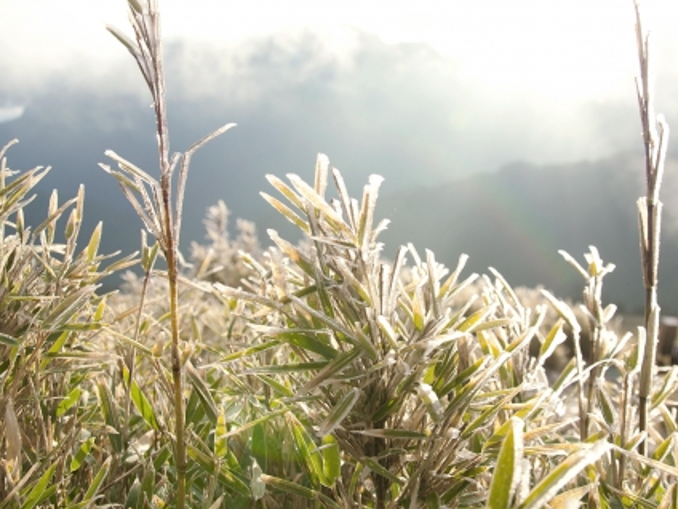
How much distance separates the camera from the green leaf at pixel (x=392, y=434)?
59 centimetres.
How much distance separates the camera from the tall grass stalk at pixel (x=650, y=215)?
69 centimetres.
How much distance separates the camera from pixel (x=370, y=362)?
62 centimetres.
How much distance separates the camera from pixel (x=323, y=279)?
62 centimetres.
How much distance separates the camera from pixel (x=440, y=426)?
60 centimetres.
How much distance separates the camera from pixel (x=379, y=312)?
61 centimetres.
